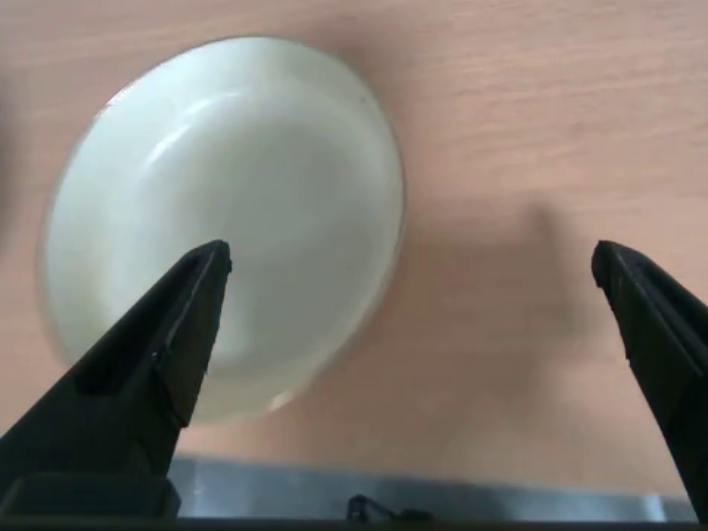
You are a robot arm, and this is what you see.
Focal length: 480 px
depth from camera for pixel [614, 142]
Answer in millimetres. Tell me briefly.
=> Its depth is about 172 millimeters.
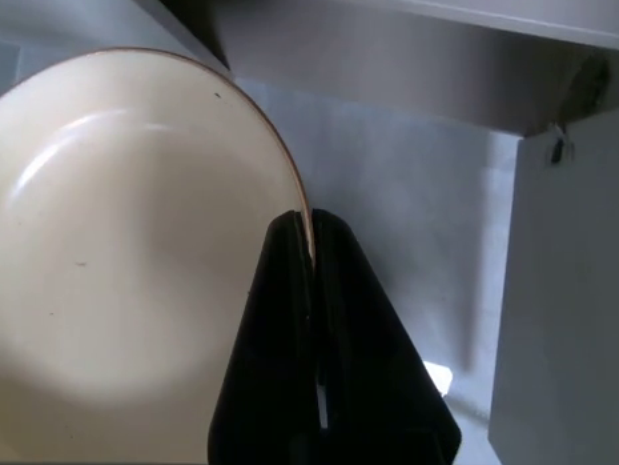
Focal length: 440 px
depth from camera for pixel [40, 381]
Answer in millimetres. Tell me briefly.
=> Its depth is about 148 millimeters.
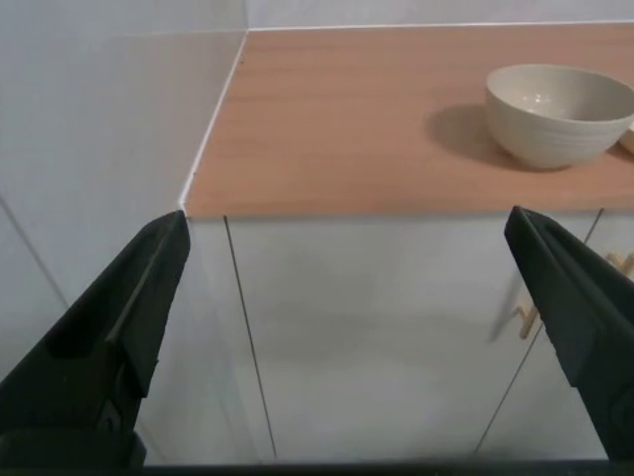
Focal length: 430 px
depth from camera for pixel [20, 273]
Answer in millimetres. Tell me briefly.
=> Its depth is about 204 millimeters.
